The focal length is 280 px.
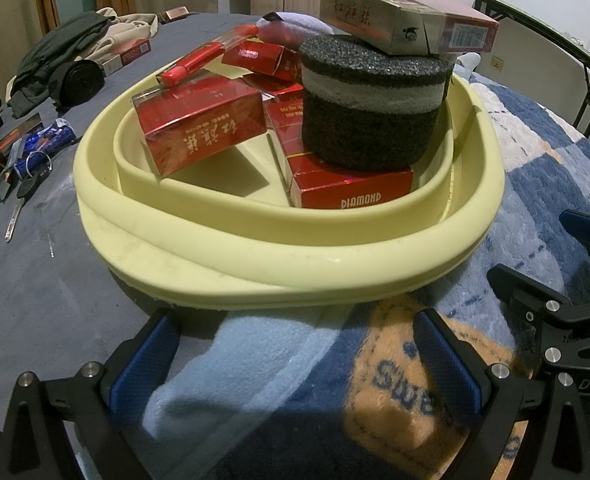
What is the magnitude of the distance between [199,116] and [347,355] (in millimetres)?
113

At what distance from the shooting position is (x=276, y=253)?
8.0 centimetres

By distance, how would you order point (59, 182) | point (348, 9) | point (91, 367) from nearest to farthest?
1. point (91, 367)
2. point (348, 9)
3. point (59, 182)

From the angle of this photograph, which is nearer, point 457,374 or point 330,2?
point 457,374

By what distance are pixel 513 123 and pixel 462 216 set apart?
202 mm

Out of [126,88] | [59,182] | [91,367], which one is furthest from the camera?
[126,88]

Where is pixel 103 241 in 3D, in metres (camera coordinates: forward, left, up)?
(0.088, 0.073, -0.001)

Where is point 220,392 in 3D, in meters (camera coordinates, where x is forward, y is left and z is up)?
(0.083, 0.025, -0.052)

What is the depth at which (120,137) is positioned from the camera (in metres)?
0.138

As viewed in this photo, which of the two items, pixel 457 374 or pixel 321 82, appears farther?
pixel 321 82

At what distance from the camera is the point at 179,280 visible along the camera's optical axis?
0.264ft

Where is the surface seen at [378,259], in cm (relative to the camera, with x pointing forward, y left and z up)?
(7.9, -2.4, -0.6)

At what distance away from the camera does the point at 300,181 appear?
0.380 ft

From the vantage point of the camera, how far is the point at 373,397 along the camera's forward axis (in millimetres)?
88

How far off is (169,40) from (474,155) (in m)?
0.465

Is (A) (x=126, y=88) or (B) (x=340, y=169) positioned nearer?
(B) (x=340, y=169)

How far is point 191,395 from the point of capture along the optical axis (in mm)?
81

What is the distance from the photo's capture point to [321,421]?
0.082 m

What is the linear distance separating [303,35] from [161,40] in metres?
0.359

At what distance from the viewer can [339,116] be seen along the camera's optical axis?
10.0 cm

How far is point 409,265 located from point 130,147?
169 mm

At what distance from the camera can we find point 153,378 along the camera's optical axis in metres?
0.082

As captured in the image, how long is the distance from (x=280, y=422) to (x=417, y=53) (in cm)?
15.1
